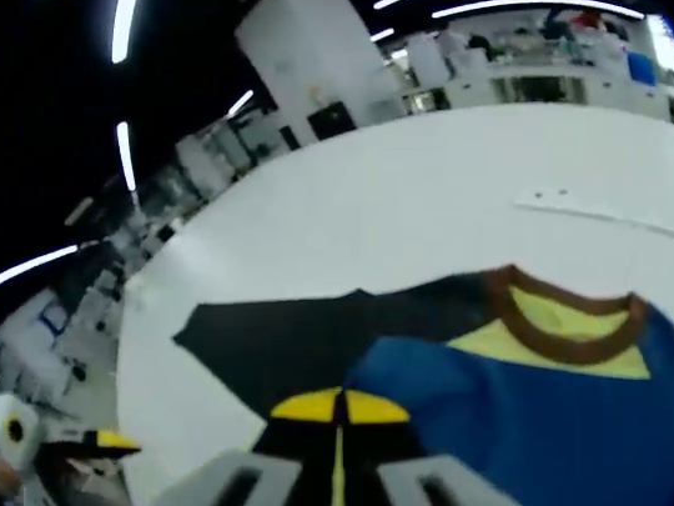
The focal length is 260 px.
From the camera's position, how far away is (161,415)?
0.23 metres

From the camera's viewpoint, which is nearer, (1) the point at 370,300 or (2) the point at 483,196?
(1) the point at 370,300

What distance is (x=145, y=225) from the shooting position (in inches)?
162.47

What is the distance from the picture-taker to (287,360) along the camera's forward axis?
0.23 meters

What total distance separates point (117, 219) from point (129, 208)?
0.32m

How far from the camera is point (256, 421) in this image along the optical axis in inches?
7.30

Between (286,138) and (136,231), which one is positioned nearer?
(286,138)

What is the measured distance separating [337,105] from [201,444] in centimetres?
255.4

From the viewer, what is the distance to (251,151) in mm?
5303

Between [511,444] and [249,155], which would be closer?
[511,444]

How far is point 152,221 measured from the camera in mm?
4261

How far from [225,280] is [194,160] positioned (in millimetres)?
5447

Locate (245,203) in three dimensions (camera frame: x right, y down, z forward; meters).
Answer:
(-0.334, -0.186, 0.905)

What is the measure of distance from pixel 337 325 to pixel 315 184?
48.4 centimetres

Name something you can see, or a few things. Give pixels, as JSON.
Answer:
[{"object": "blue sleeve", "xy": [548, 434]}]

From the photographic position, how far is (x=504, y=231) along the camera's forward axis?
9.14 inches

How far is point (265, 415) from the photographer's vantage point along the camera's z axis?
18.6cm

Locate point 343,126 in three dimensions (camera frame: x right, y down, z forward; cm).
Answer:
(6.5, -118.5, 225.3)
